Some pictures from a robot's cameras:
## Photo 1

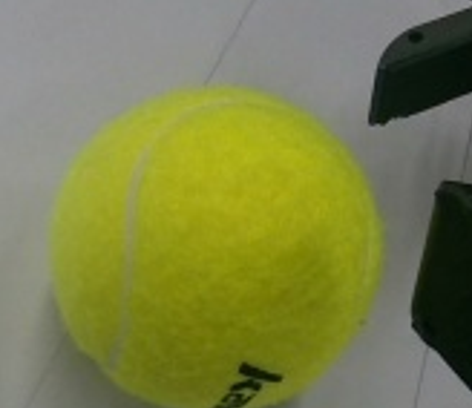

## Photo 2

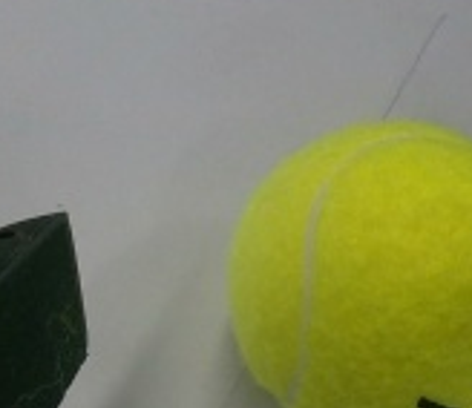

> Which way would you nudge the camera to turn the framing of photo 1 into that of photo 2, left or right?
left
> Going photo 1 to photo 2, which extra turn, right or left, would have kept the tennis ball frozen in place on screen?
right
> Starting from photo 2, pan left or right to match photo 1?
right
